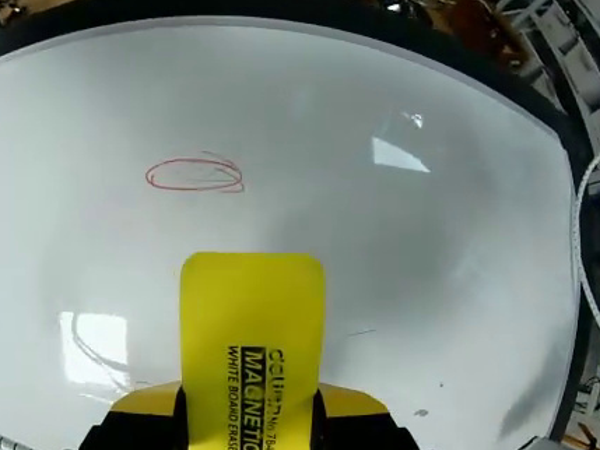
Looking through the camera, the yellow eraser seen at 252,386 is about 0.080 m away.
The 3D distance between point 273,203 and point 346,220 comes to 0.051 m.
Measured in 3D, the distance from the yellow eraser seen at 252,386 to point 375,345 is 0.138 m.
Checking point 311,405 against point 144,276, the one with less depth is point 311,405.
